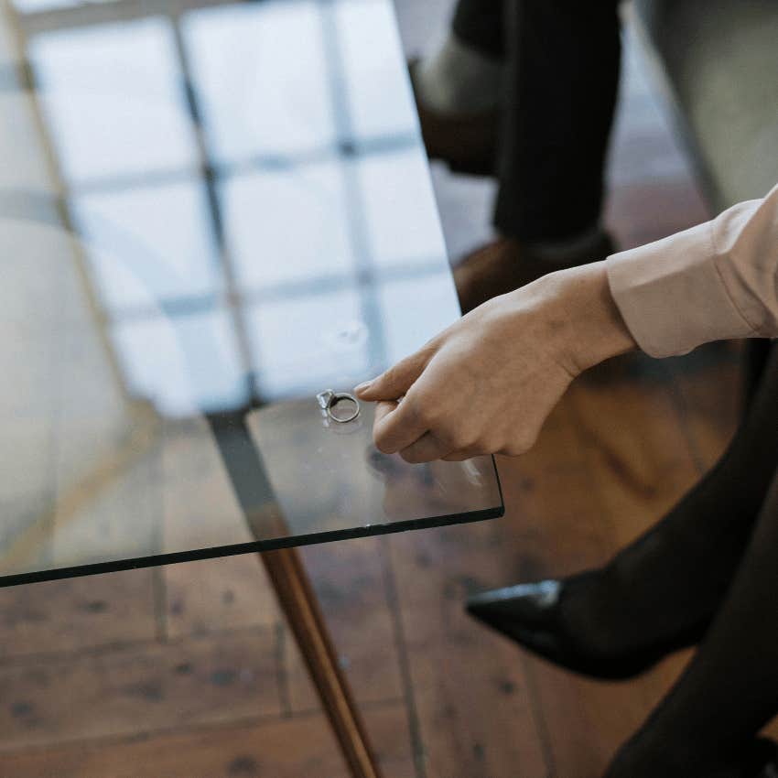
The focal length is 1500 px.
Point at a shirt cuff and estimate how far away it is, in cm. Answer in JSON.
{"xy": [674, 295], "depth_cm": 80.1}
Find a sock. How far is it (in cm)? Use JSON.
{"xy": [459, 80], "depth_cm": 126.5}
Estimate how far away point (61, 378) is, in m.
0.859
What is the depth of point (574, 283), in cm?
80.6
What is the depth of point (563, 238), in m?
1.247
